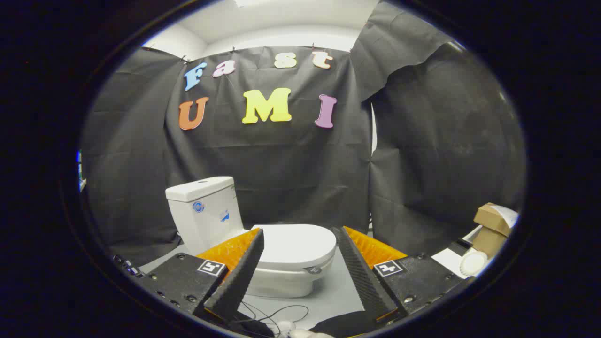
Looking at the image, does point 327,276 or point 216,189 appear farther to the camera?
point 327,276

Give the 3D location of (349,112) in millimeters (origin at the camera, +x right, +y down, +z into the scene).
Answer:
(364, -545, 1112)

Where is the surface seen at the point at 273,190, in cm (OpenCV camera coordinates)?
(-26.2, 18.2, 122.1)

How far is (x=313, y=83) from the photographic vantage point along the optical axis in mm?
1068

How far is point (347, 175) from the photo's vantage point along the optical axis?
1.18 meters

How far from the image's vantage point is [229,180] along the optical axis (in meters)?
0.68

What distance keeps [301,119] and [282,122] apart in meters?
0.15

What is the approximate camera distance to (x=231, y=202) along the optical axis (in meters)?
0.67

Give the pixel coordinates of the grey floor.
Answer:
[335, 293]

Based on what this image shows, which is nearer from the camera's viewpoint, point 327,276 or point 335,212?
point 327,276

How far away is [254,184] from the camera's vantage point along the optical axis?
46.72 inches

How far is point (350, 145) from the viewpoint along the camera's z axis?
114.5cm

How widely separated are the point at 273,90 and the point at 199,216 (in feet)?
3.69

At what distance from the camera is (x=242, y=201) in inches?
47.38

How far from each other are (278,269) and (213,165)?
1.04 m

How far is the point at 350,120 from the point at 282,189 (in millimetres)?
857

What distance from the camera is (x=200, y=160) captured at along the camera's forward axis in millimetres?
1042
